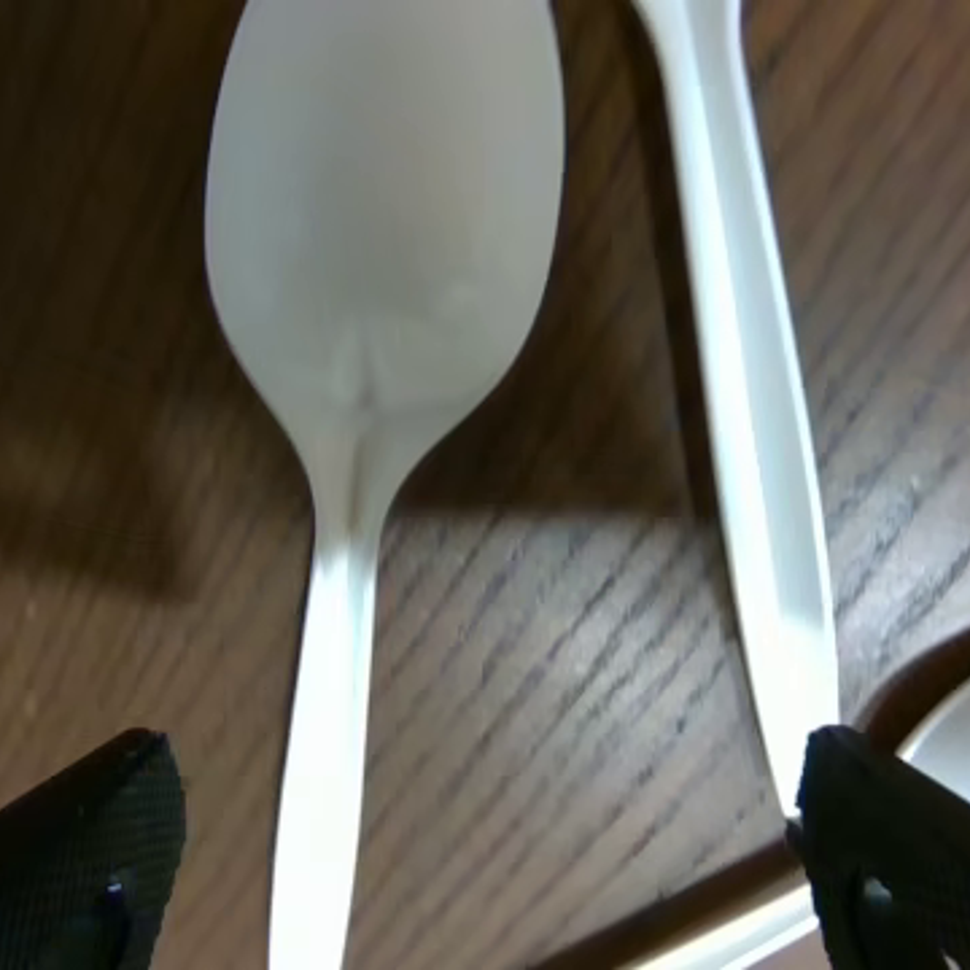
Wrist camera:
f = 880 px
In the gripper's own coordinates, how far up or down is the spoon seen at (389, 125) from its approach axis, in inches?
2.6 in up
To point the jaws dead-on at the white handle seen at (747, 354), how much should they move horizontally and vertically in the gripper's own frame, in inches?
1.2 in right and 1.7 in up
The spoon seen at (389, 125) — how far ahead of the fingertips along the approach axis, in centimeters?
about 2.7 cm
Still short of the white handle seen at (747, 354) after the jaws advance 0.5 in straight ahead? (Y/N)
Y
